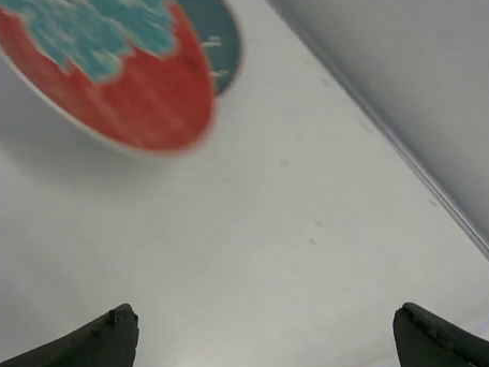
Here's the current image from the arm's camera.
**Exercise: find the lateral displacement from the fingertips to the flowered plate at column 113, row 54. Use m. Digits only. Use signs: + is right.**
-0.121

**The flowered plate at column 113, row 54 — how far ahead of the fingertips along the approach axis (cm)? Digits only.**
25.7

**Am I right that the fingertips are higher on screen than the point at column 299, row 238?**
no

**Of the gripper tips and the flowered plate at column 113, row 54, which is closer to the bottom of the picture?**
the gripper tips

